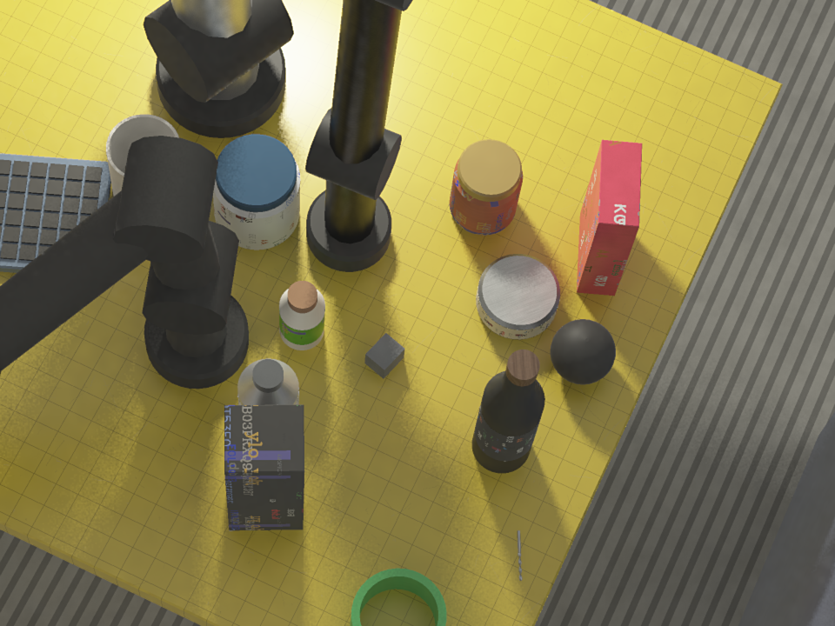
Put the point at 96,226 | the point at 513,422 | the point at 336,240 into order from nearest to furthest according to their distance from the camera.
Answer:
1. the point at 96,226
2. the point at 513,422
3. the point at 336,240

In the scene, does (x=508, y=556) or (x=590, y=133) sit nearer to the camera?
(x=508, y=556)

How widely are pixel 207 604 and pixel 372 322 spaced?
341 mm

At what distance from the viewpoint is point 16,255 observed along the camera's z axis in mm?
2304

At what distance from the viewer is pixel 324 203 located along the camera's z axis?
2.323 metres

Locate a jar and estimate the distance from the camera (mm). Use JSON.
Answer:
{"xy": [257, 191], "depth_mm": 2247}

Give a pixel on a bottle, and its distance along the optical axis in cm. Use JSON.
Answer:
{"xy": [509, 415], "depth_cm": 211.8}

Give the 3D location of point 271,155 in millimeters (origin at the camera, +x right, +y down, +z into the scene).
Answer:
(-147, -160, 2263)

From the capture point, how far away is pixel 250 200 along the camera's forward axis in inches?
88.30

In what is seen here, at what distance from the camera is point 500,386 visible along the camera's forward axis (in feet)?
6.911

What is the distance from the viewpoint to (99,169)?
234.3cm

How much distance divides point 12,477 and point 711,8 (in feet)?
5.466

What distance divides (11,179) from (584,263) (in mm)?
602

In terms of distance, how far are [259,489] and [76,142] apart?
491 mm

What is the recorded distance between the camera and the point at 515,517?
2.243m

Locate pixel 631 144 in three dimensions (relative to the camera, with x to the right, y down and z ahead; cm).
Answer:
(21.1, -16.6, 220.9)

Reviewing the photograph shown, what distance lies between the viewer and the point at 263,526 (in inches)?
87.02

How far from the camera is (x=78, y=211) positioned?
2327 mm

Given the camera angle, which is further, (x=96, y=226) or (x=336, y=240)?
(x=336, y=240)
